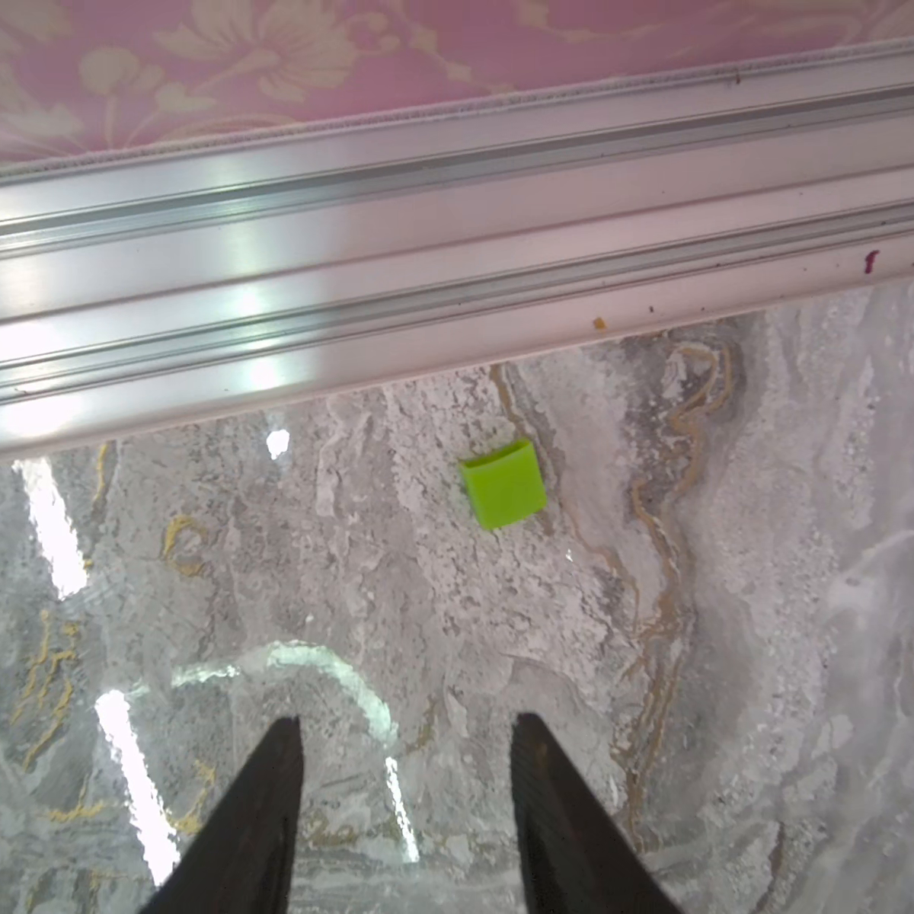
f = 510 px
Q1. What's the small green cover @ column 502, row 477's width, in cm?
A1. 2

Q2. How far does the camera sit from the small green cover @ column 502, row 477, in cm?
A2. 13

